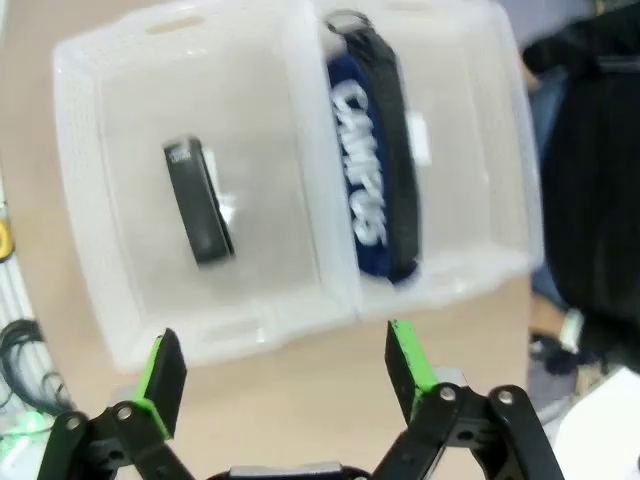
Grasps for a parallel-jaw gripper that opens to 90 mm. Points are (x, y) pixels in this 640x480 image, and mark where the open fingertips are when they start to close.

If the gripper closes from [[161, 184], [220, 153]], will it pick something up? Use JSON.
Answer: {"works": true}

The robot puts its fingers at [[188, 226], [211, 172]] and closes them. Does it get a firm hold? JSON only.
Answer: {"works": false, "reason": "too_narrow"}

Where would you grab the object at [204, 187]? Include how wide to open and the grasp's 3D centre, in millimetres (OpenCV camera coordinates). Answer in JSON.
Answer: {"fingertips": [[172, 209], [227, 191]], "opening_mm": 53, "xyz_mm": [-108, -43, 312]}

